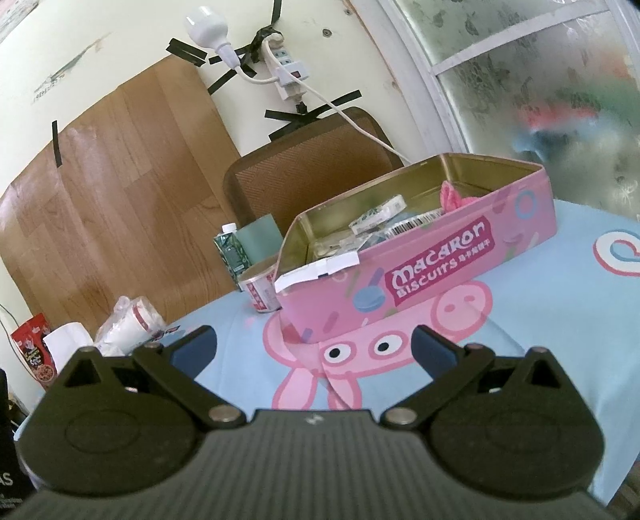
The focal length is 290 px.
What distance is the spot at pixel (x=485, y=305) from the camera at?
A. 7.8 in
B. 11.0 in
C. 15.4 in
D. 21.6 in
A. 7.8 in
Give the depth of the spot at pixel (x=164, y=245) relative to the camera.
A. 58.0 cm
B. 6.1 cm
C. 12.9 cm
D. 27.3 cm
A. 58.0 cm
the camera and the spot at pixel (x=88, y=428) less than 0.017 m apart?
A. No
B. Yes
A. No
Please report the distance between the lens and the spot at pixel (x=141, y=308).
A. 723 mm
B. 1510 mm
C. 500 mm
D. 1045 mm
C. 500 mm
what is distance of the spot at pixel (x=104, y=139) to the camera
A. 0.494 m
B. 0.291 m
A. 0.494 m
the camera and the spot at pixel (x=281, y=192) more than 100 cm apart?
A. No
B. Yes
A. No
